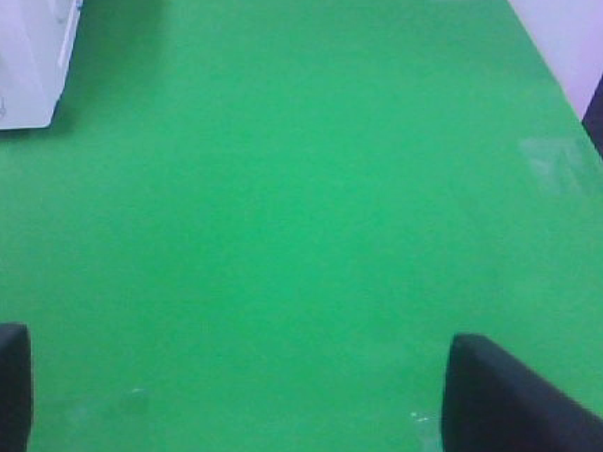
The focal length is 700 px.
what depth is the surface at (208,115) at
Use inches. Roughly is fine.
I'd estimate 21 inches.

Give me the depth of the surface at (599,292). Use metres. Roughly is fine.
0.45 metres from the camera.

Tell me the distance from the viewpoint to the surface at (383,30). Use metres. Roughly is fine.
The depth is 0.63 metres.

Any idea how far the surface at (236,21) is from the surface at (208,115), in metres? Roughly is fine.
The distance is about 0.14 metres.

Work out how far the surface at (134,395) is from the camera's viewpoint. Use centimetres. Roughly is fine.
Somewhere near 38 centimetres.

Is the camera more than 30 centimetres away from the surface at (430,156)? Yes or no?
yes

